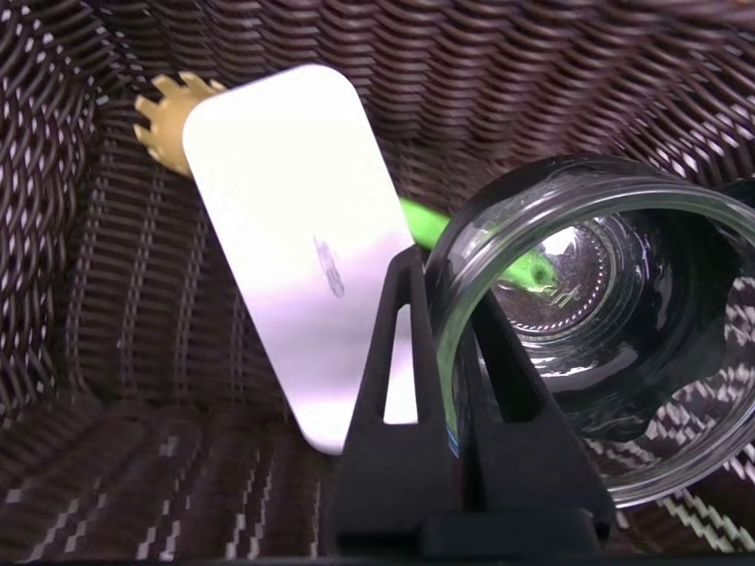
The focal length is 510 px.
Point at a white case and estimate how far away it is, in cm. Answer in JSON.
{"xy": [292, 244], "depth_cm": 16.9}
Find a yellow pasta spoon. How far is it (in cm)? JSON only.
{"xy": [163, 123], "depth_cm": 18.9}
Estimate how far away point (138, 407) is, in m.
0.19
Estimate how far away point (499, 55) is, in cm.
17.3
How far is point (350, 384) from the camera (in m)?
0.17
